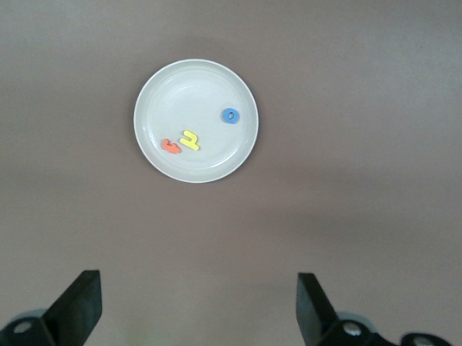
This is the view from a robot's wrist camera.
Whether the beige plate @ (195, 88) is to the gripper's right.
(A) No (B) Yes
(A) No
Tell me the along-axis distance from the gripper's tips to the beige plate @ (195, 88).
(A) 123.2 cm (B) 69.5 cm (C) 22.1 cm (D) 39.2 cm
(D) 39.2 cm
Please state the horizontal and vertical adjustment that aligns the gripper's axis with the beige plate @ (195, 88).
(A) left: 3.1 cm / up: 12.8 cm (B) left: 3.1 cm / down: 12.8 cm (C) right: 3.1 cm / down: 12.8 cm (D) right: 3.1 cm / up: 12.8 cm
(A) left: 3.1 cm / up: 12.8 cm
